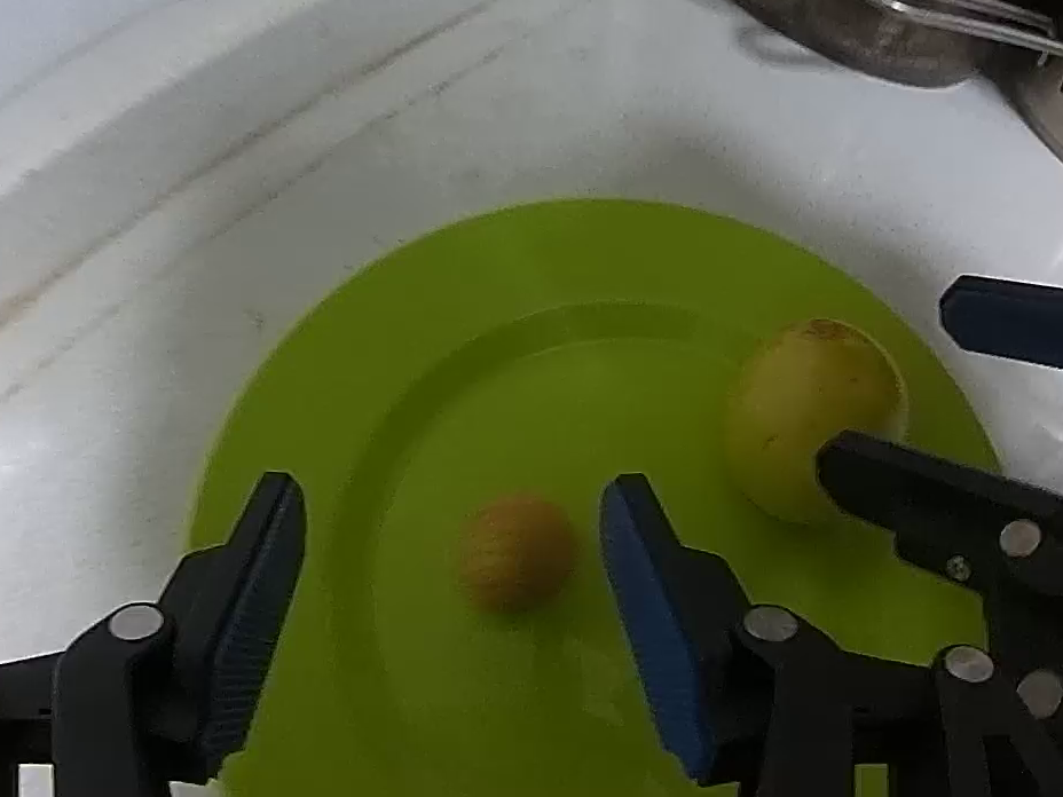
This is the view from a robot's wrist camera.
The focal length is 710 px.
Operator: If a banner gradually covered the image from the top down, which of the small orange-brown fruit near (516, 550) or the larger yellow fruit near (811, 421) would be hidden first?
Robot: The larger yellow fruit.
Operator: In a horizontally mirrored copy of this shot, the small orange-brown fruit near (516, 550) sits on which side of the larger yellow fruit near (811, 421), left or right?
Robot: Right.
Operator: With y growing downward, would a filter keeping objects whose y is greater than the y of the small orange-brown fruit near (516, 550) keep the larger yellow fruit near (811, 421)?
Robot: No.
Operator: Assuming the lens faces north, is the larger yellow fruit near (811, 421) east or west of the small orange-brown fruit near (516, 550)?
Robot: East.
